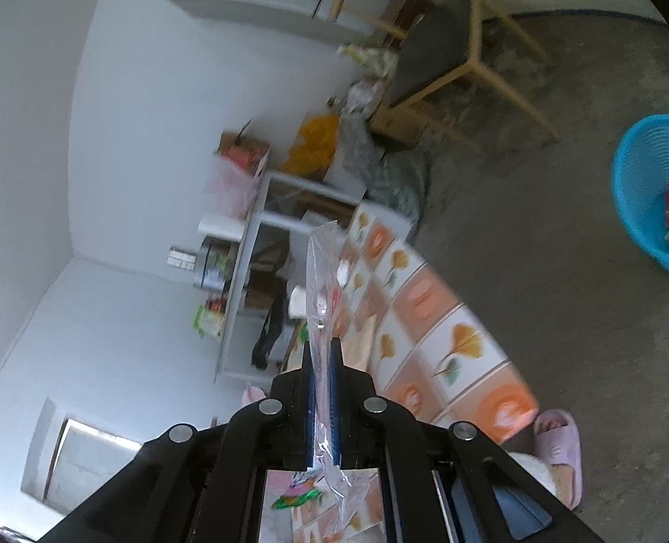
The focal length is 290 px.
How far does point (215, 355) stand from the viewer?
234.7 cm

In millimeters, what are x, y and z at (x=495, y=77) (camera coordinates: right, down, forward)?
(379, -450, 483)

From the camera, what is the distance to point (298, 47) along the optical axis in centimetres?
161.7

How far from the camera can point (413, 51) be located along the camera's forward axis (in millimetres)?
685

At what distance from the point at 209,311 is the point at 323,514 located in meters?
1.383

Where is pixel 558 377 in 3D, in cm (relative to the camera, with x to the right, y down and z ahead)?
(52.4, 23.9, 48.9)

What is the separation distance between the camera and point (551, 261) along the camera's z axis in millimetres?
593

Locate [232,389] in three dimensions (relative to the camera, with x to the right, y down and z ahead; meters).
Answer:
(-0.846, 0.991, 2.170)

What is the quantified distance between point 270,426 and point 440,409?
0.832ft

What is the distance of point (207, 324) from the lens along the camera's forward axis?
1.571 meters

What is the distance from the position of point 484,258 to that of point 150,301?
2.842 m

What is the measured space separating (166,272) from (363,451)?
10.275ft

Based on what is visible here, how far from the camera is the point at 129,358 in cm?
194.7

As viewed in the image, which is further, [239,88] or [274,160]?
[274,160]

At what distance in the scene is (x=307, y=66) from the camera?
5.647ft

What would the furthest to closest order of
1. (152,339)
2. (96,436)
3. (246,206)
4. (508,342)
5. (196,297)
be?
(196,297) > (152,339) > (96,436) > (246,206) > (508,342)

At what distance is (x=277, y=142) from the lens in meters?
2.057

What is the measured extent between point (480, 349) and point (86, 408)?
8.607 feet

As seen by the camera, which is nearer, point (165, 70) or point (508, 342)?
point (508, 342)

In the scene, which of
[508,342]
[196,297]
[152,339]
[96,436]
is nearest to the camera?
[508,342]

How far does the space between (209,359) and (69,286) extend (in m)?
1.798

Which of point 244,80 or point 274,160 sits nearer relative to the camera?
point 244,80

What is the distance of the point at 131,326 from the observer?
2174 mm
